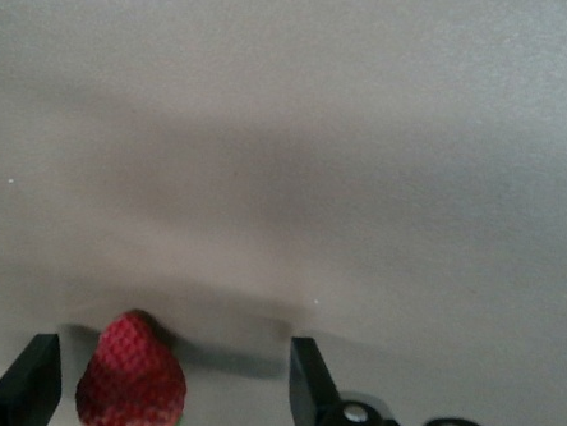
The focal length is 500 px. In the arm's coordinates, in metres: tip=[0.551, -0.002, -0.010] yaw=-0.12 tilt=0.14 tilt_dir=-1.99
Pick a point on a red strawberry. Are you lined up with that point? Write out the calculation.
Red strawberry: pixel (129, 397)
Going straight down, the gripper lands at: (178, 356)
Offset right in the image ≈ -0.011 m
Offset up in the image ≈ 0.005 m, after correcting for the viewing angle (in raw pixels, the point is below the landing spot)
Image right, in the arm's axes = (cos(yaw), sin(yaw)) = (cos(-0.12), sin(-0.12)) = (0.993, -0.120)
Image up, in the arm's axes = (-sin(yaw), cos(yaw)) = (0.120, 0.993)
Move = offset right · image right + offset up · image up = -0.011 · (0.993, -0.120) + 0.005 · (0.120, 0.993) = (-0.010, 0.006) m
Goal = tip + move = (0.551, -0.002) + (-0.010, 0.006) = (0.541, 0.004) m
Length of the move = √((-0.010)² + 0.006²) = 0.012 m
Lined up (within 0.02 m)? 0.012 < 0.02, so yes
